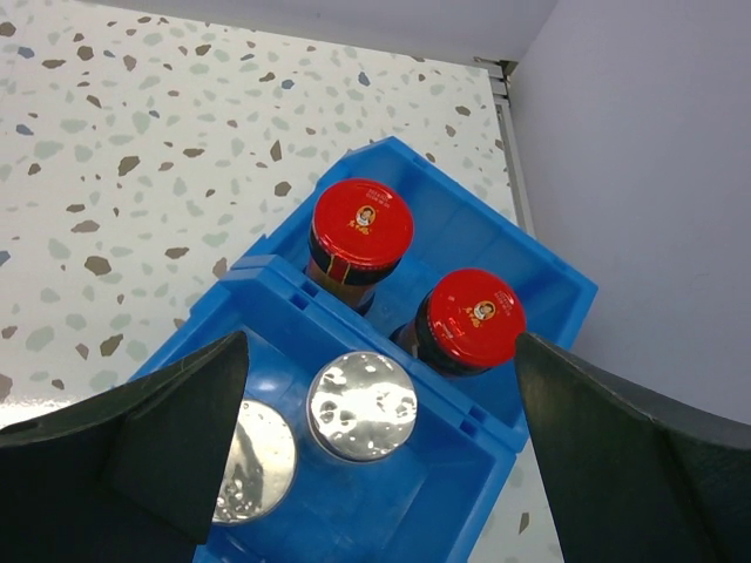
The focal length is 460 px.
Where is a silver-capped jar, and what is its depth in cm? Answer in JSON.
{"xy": [360, 395], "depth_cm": 24.1}
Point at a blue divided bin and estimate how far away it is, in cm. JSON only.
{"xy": [418, 504], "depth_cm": 35.5}
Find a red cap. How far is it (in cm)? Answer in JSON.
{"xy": [475, 313], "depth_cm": 29.2}
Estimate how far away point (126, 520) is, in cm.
8.2
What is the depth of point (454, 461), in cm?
33.8
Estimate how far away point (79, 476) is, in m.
0.07
